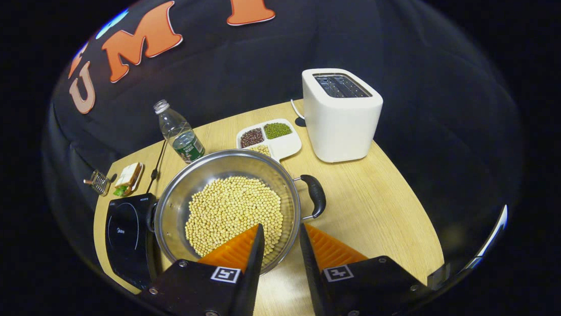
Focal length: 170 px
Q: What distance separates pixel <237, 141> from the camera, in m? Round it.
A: Approximately 0.43 meters.
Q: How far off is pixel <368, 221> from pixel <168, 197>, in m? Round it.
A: Approximately 0.38 meters.
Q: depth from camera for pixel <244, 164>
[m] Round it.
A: Approximately 0.32 meters.
